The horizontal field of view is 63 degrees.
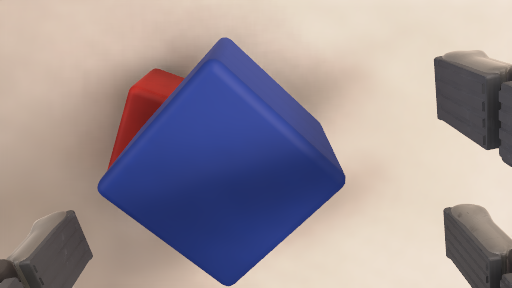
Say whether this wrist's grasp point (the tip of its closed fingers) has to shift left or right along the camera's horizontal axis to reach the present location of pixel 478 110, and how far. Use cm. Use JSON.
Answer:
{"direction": "right", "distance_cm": 5.7}

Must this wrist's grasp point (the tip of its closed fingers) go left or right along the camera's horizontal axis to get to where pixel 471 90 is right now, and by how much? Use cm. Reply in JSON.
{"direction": "right", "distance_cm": 5.6}

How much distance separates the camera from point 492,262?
12.0cm

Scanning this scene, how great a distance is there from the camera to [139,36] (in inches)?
7.28

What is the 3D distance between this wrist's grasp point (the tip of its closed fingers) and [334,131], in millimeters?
72

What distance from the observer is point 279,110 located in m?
0.111

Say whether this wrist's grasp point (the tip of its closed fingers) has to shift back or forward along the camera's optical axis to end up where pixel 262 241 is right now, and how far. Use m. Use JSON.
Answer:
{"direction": "back", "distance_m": 0.028}

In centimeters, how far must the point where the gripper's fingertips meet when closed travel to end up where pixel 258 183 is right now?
3.6

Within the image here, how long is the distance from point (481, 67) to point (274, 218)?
6.7 cm

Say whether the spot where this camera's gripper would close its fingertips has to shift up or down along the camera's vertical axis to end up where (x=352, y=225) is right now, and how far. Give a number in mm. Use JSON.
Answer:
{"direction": "down", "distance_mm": 23}

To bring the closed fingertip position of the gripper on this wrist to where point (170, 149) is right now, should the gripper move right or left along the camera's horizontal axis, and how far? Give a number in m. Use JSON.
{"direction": "left", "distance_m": 0.022}

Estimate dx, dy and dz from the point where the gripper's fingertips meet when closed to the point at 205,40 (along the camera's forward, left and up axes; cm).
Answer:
(4.0, 2.3, 6.6)

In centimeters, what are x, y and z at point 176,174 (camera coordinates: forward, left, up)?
(11.0, 2.1, -0.8)

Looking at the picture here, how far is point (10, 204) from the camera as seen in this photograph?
0.215m

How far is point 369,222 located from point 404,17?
104 millimetres

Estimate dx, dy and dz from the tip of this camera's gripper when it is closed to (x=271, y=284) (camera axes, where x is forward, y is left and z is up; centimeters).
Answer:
(8.8, -0.9, -5.9)

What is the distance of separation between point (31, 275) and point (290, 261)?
138 millimetres

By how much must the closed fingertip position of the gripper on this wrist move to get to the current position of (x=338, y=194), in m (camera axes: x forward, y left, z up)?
(0.068, -0.042, -0.006)

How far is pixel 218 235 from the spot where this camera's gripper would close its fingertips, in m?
0.031

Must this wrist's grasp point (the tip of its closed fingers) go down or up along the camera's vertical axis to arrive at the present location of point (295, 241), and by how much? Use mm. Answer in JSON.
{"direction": "down", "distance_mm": 33}
